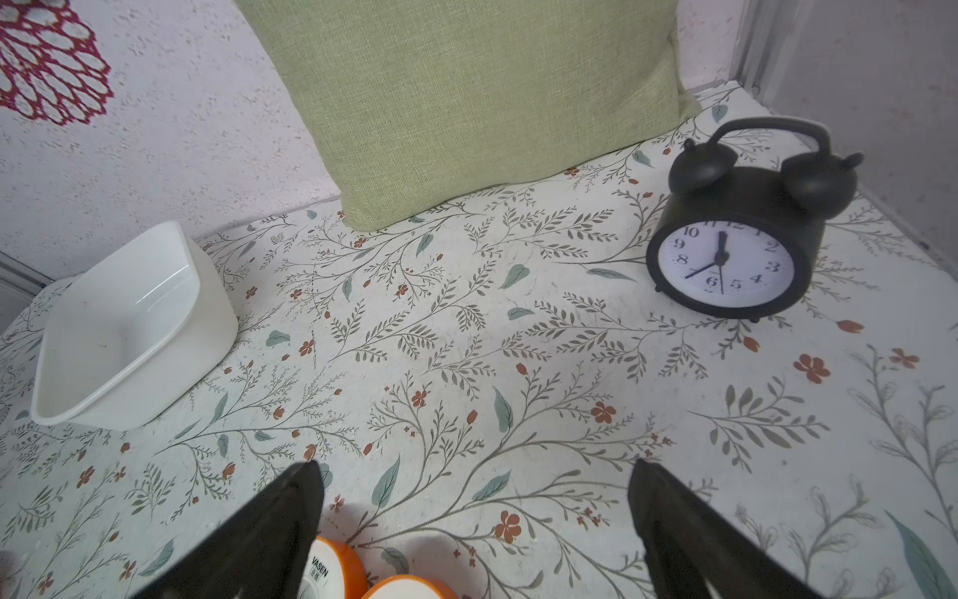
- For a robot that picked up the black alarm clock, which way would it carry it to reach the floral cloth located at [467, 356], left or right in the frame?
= left
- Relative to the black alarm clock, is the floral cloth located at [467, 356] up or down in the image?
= down
